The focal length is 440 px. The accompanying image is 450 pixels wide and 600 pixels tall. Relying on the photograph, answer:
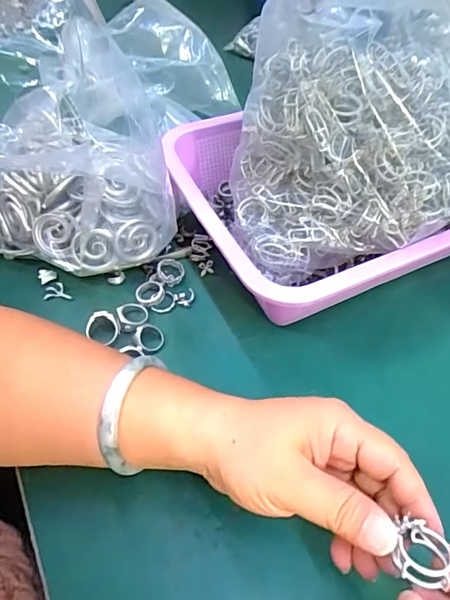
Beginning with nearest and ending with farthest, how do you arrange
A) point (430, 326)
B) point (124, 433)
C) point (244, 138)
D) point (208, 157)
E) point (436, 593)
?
point (436, 593) → point (124, 433) → point (244, 138) → point (430, 326) → point (208, 157)

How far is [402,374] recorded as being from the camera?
0.345m

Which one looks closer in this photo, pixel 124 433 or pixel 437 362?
pixel 124 433

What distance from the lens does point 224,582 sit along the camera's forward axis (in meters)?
0.262

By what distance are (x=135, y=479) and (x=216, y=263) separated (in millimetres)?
190

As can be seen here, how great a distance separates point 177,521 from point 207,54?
48.4 centimetres

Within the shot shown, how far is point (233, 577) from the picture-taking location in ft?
0.864

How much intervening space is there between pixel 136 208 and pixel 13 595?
261 millimetres

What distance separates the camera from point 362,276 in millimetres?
295

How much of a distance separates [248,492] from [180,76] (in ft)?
1.449

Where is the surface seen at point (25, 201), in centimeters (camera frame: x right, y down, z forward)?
(-16.0, -8.1, 36.7)

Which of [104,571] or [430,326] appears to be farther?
[430,326]

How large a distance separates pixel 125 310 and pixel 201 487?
0.149 metres

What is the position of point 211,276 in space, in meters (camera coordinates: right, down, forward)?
(-0.010, -0.022, 0.397)

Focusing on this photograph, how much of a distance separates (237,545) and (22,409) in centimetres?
14.8

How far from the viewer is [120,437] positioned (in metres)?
0.252

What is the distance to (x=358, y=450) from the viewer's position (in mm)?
220

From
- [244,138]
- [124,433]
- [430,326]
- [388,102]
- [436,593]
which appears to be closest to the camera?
[436,593]

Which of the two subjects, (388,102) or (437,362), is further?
(437,362)

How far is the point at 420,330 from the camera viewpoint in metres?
0.368

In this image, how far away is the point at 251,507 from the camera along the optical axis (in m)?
0.224

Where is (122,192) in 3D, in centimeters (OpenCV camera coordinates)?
(-8.2, -8.8, 36.2)

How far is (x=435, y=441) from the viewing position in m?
0.314
